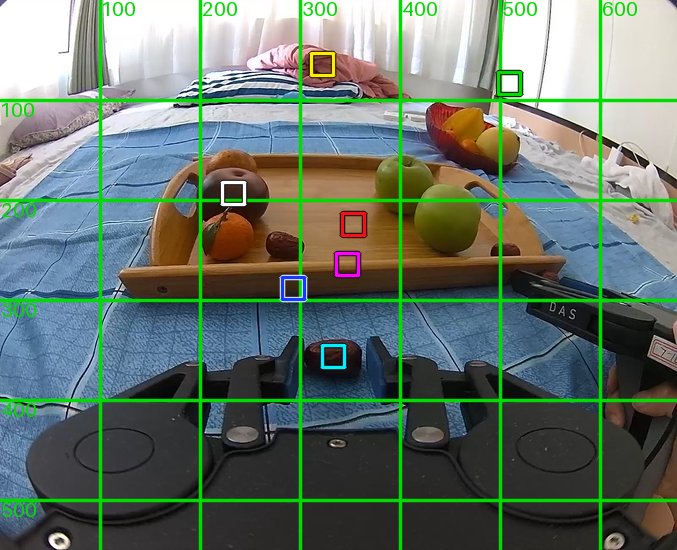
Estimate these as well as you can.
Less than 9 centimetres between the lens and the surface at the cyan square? no
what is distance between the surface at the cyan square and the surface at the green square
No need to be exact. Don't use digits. one hundred eighty-three centimetres
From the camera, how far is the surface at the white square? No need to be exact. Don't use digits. twenty-four centimetres
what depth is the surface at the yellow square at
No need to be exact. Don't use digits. one hundred centimetres
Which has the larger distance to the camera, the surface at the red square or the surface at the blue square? the surface at the red square
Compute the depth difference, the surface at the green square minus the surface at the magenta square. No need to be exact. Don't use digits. one hundred eleven centimetres
